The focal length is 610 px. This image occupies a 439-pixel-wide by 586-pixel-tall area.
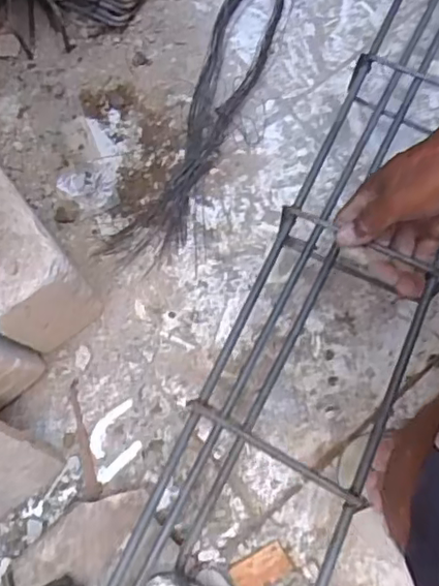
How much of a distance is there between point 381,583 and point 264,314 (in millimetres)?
256

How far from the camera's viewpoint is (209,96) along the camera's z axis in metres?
0.66

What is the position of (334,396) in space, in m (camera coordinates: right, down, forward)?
(0.111, 0.098, 0.616)

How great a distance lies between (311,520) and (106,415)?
0.21 meters

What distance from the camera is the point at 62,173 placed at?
0.65m

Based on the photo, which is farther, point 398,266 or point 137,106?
point 137,106

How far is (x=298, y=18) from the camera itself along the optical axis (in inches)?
27.64

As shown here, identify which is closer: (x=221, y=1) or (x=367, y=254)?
(x=367, y=254)

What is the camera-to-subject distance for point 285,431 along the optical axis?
0.61m

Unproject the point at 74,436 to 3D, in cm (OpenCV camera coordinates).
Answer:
(-14.2, 13.8, 61.2)

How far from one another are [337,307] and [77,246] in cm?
28.0

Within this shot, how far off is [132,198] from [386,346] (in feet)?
1.00

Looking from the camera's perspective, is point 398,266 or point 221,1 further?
point 221,1

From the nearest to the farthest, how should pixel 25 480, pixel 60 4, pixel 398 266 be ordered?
1. pixel 398 266
2. pixel 25 480
3. pixel 60 4

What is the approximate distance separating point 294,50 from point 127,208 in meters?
0.28

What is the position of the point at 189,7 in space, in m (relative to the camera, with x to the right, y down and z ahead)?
(-0.036, -0.349, 0.703)

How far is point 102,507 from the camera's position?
55.6 centimetres

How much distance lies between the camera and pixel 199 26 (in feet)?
2.31

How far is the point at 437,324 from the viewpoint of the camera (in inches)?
24.69

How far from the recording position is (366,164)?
0.66 metres

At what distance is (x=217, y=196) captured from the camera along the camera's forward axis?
0.66 meters

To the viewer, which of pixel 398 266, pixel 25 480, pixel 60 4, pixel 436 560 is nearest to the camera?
pixel 436 560

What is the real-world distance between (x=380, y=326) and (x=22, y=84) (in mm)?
487
